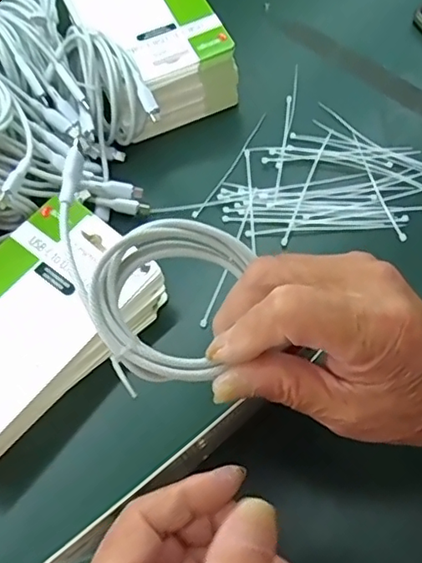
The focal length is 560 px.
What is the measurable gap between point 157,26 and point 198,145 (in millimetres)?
100

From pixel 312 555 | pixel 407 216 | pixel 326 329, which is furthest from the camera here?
pixel 407 216

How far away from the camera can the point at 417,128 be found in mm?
453

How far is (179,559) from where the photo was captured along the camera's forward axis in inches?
9.71

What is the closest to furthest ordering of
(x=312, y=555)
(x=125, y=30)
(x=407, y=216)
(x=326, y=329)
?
1. (x=326, y=329)
2. (x=312, y=555)
3. (x=407, y=216)
4. (x=125, y=30)

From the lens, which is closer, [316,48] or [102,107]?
[102,107]

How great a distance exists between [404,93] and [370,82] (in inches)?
1.25

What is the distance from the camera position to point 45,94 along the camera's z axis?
0.43 meters

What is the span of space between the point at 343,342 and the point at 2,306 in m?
0.24

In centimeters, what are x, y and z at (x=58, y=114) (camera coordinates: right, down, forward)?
(-11.3, -12.5, 43.3)

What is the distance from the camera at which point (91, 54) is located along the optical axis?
17.14 inches

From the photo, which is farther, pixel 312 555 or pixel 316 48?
pixel 316 48

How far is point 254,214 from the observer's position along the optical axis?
1.391 ft

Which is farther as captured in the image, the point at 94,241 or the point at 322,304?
the point at 94,241

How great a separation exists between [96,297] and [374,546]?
249 millimetres

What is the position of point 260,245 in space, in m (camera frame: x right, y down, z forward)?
(0.037, -0.027, 0.414)

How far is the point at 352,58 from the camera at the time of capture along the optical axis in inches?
19.72

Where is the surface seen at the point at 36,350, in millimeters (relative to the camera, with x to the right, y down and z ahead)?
(-107, 43, 355)

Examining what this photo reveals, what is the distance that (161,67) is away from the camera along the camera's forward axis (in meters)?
0.45

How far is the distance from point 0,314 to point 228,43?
0.27 metres

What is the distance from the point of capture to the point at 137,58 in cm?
45.3

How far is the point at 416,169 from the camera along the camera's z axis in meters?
0.43

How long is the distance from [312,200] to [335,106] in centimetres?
10.3
